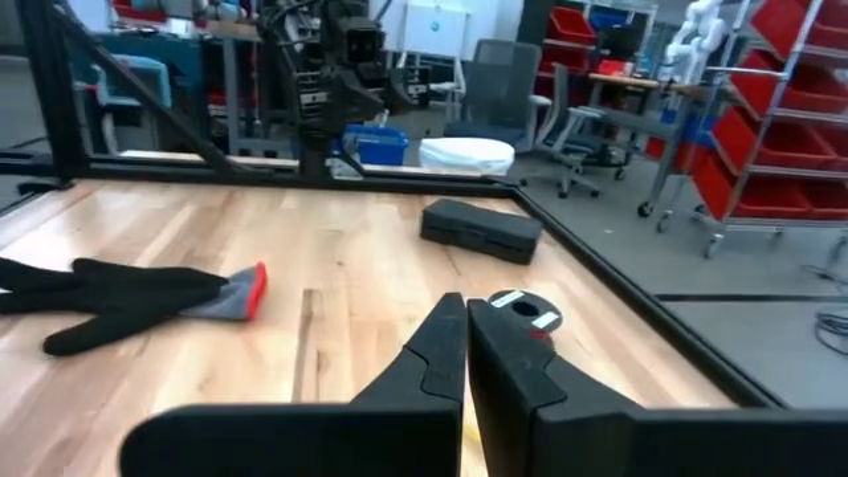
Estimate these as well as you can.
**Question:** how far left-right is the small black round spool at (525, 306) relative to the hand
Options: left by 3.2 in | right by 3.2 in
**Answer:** right by 3.2 in

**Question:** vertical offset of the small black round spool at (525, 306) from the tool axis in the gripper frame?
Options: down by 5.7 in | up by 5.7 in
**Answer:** down by 5.7 in

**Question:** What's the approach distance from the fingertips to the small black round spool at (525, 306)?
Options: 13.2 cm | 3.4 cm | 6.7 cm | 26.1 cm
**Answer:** 26.1 cm

